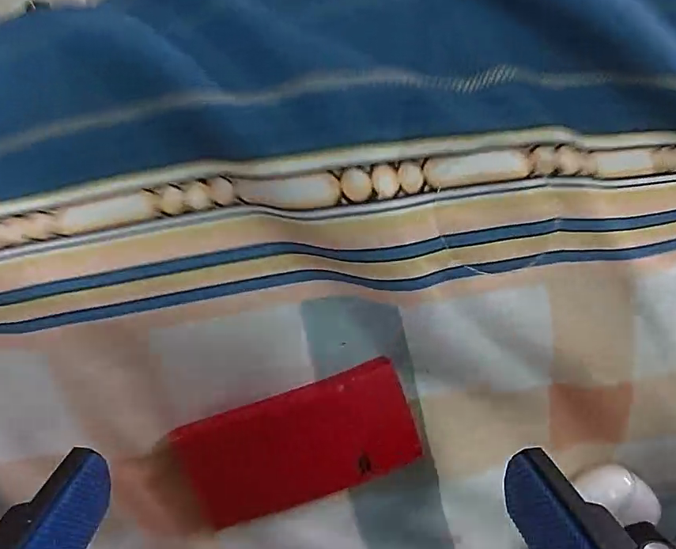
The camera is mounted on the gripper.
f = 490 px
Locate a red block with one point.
(298, 452)
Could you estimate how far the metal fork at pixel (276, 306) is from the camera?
I can't tell, because I don't see any metal fork.
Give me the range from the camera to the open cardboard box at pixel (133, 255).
This image doesn't seem to have an open cardboard box in it.
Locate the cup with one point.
I can't spot any cup.
